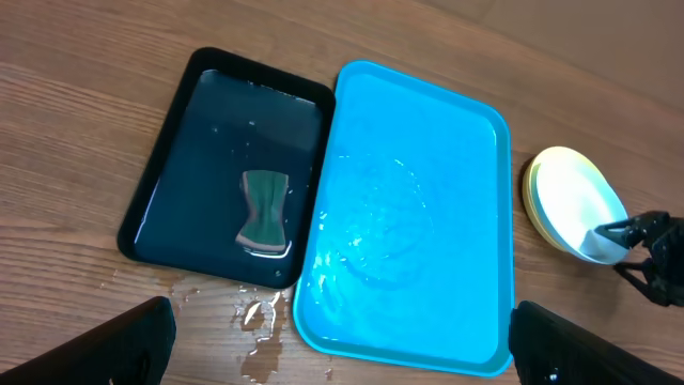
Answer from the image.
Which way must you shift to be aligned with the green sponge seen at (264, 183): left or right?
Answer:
Left
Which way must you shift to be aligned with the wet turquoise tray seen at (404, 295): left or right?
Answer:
Right
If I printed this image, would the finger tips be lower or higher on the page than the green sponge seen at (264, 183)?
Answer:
Lower
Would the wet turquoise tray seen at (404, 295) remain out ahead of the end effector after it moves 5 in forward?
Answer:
Yes
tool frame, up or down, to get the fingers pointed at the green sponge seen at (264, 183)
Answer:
Down
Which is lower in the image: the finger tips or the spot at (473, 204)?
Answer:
The finger tips
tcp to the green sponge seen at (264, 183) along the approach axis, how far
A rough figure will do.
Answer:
29 cm
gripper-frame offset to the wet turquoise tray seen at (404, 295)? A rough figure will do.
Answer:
Right by 8 cm; down by 24 cm; forward by 27 cm
